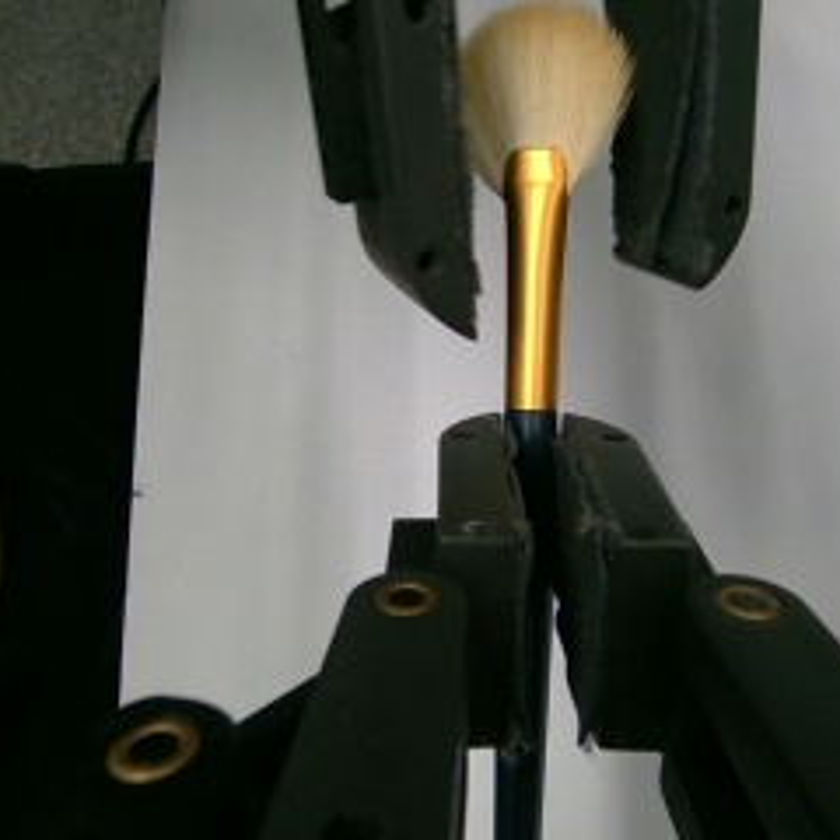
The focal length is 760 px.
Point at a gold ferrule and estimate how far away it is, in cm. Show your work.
Position in the image: (533, 190)
Opposite edges: (535, 148), (535, 407)
Span in pixels = 407 - 148 = 259 px
True span ≈ 3.0 cm
Distance from the camera = focal length · true span / span in pixels = 760 · 3.0 / 259 = 8.8 cm
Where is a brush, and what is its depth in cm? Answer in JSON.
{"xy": [544, 61], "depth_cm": 8.6}
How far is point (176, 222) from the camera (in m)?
0.239
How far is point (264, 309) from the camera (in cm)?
23.0
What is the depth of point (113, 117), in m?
1.006
